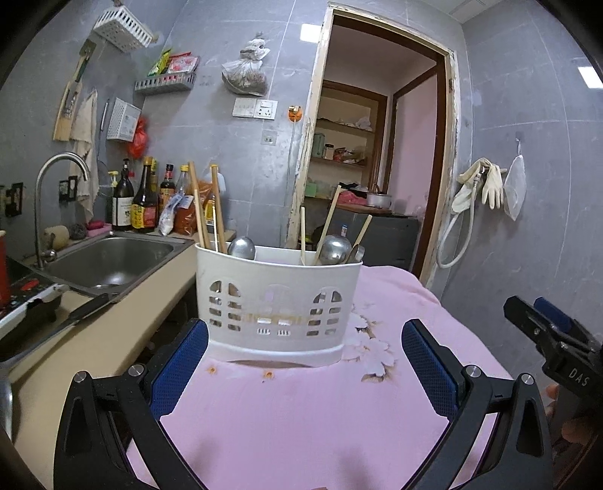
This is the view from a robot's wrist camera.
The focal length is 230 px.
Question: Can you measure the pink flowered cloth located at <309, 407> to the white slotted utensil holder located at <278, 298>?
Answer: 11.7 cm.

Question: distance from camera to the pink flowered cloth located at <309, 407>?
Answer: 19.3 cm.

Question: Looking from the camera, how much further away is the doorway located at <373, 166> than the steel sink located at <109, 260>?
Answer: 149.2 cm.

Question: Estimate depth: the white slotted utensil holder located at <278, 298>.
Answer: 22.5 cm.

